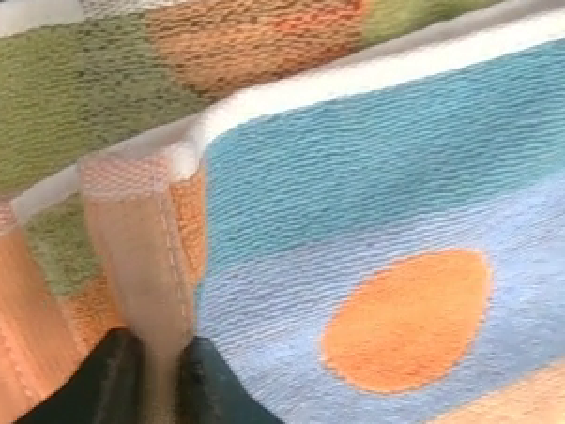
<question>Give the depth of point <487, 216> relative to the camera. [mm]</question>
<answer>Looks like 176 millimeters.</answer>
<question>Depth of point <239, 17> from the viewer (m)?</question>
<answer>Point <239, 17> sits about 0.148 meters away.</answer>
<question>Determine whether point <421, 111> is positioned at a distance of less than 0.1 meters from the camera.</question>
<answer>nope</answer>
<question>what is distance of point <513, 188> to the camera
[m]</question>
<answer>About 0.175 meters.</answer>
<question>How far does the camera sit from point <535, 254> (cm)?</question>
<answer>Roughly 19.0 centimeters from the viewpoint.</answer>
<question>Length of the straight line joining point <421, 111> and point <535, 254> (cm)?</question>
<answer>Looks like 5.5 centimeters.</answer>
